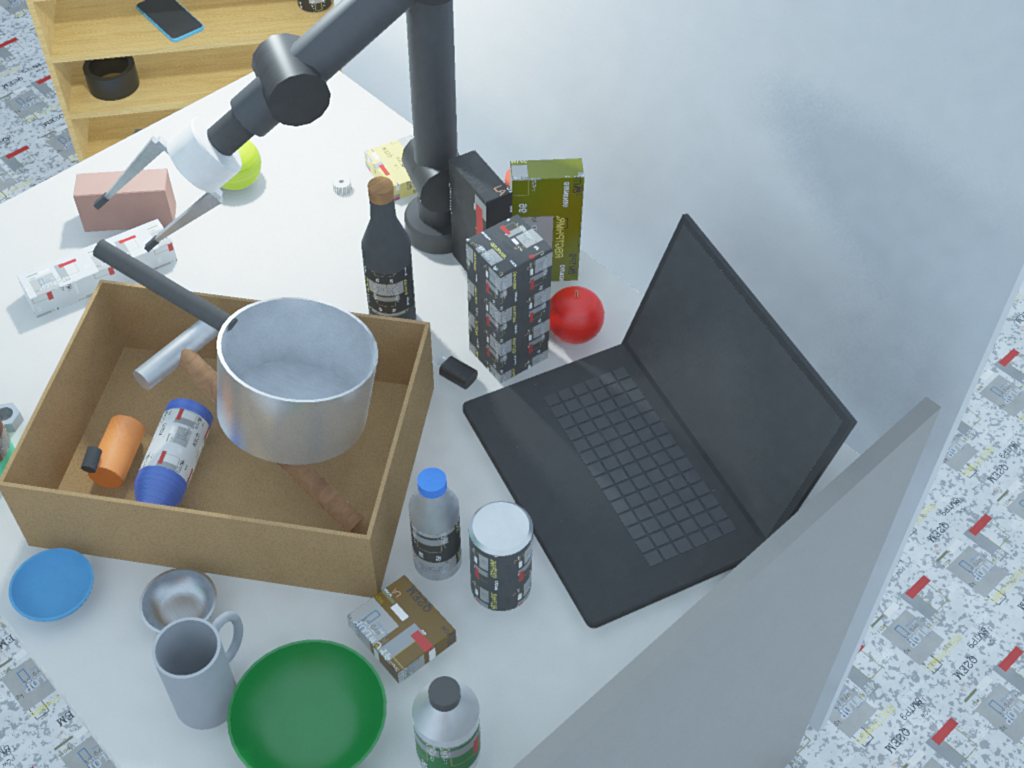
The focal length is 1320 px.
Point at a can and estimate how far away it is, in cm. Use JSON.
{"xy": [500, 555], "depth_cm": 133.0}
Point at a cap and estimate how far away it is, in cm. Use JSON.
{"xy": [91, 459], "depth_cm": 147.5}
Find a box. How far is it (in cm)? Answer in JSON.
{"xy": [552, 207], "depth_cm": 162.8}
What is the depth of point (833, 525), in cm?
139.3
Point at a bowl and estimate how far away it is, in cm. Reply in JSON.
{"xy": [177, 597], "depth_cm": 142.7}
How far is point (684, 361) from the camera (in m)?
1.546
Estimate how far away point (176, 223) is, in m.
1.584
